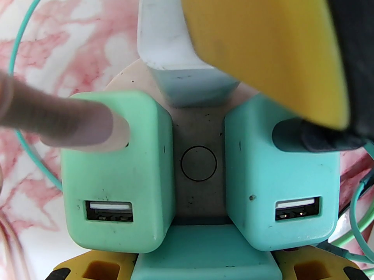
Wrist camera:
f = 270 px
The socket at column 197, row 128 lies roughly 4 cm from the fingertips.
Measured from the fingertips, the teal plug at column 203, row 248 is 3 cm away.
